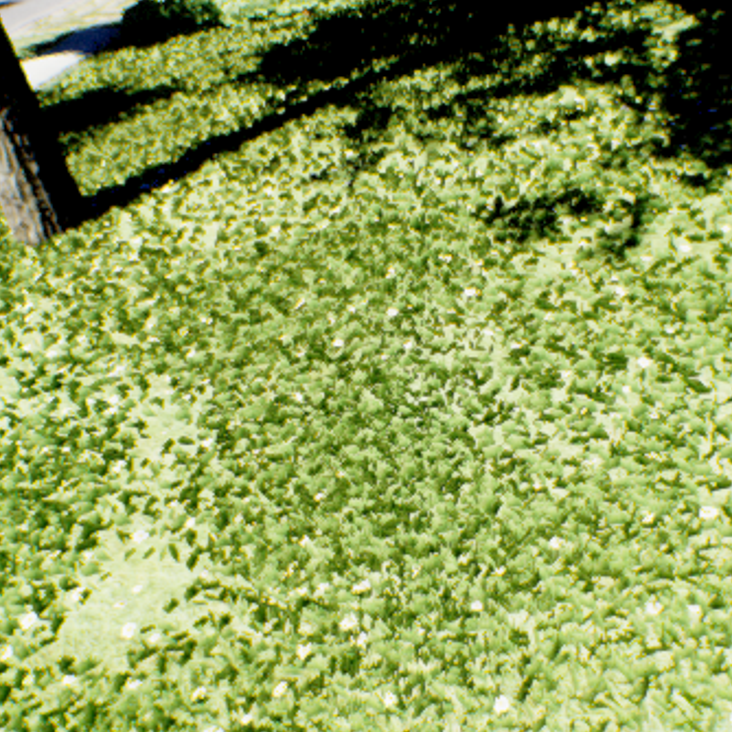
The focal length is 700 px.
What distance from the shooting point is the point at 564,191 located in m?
6.34

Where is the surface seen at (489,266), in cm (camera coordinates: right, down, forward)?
(101, -78, 563)

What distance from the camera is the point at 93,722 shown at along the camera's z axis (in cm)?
325

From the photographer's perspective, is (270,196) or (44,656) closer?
(44,656)

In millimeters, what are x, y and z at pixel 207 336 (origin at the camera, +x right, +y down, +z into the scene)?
(-1238, -216, 5670)

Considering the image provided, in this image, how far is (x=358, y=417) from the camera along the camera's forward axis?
177 inches

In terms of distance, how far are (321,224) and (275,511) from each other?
3.71 meters

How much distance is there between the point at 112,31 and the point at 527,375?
1590 centimetres

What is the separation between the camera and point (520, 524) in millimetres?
3576

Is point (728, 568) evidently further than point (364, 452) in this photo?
No

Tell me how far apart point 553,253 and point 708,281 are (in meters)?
1.25

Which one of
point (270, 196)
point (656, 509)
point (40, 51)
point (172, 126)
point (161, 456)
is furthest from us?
point (40, 51)

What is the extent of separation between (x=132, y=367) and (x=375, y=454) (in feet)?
7.99

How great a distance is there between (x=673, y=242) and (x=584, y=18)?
634 cm

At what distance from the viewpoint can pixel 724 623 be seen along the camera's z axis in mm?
2949

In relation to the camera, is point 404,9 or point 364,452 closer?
point 364,452

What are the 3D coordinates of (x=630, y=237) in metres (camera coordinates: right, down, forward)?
(2.15, -1.03, 5.64)

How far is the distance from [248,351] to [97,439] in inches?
48.7

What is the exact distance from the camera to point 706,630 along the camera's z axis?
293 cm

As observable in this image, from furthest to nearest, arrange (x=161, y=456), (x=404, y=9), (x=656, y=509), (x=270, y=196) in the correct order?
(x=404, y=9) → (x=270, y=196) → (x=161, y=456) → (x=656, y=509)

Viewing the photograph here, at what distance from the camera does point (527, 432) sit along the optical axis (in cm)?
407

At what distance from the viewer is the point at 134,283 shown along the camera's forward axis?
6709 mm

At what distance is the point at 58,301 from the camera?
6.74m
